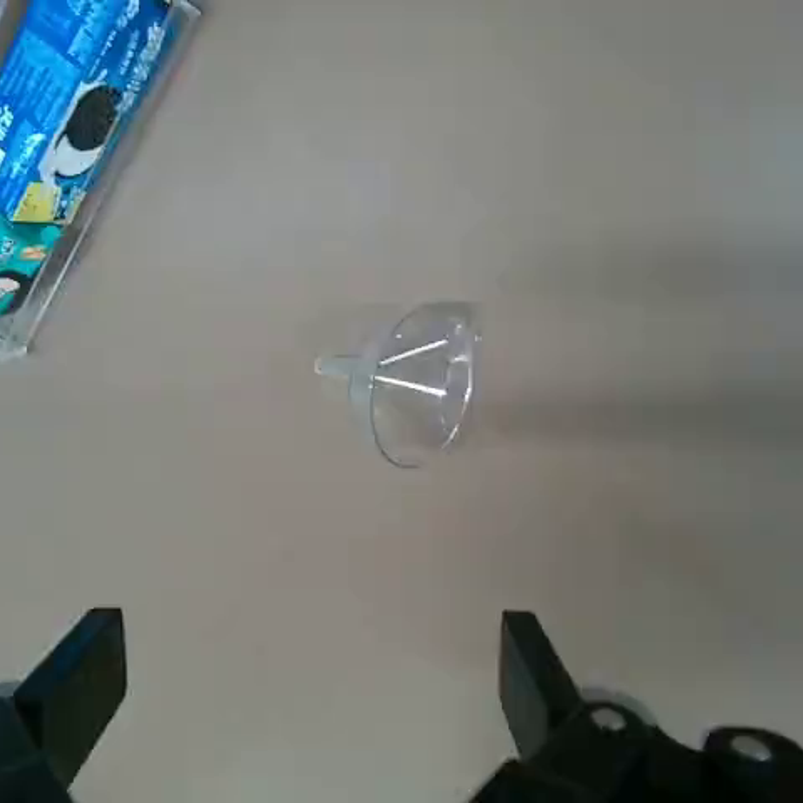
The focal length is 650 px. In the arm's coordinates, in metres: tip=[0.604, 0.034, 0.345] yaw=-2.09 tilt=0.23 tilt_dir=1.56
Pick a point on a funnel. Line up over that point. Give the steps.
Funnel: at (415, 390)
Spot straight below the gripper: (440, 370)
Gap right in the image ≈ -0.018 m
Gap up in the image ≈ -0.016 m
Image right, in the arm's axes = (cos(yaw), sin(yaw)) = (cos(-2.09), sin(-2.09)) = (-0.496, -0.868)
Image up, in the arm's axes = (-sin(yaw), cos(yaw)) = (0.868, -0.496)
Move = gap right · image right + gap up · image up = -0.018 · (-0.496, -0.868) + (-0.016) · (0.868, -0.496) = (-0.005, 0.024) m
New position = tip + move = (0.604, 0.034) + (-0.005, 0.024) = (0.599, 0.058) m
Length of the move = √((-0.005)² + 0.024²) = 0.025 m
Already lined up (within 0.02 m)? 0.025 ≥ 0.02, so no
